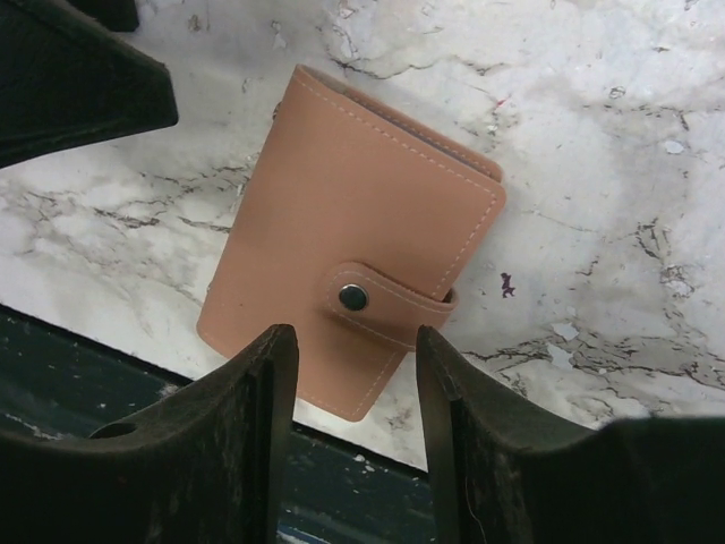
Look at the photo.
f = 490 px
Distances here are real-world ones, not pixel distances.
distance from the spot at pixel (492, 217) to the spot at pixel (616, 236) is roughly 4.4 centimetres
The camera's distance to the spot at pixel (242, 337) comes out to 18.5 centimetres.
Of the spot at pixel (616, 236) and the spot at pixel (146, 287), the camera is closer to the spot at pixel (616, 236).
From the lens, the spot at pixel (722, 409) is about 16.5 centimetres away.
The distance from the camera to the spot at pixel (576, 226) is 15.6 centimetres.
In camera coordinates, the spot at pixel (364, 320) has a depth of 16.2 centimetres.
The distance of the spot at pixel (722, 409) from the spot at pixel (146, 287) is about 22.6 centimetres.
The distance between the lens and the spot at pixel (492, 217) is 14.4 centimetres.
